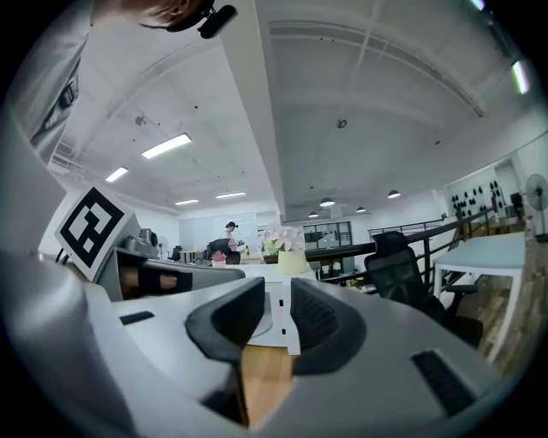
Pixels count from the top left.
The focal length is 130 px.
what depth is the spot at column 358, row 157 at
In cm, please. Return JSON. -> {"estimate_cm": 276.0}
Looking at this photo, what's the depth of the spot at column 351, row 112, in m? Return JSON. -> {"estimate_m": 1.620}
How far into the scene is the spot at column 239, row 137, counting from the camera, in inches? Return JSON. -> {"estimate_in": 95.7}
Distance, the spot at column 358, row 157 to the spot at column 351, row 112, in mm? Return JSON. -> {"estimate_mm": 1411}
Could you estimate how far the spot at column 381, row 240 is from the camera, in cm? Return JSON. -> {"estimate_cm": 73.7}
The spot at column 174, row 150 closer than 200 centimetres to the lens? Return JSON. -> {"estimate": false}
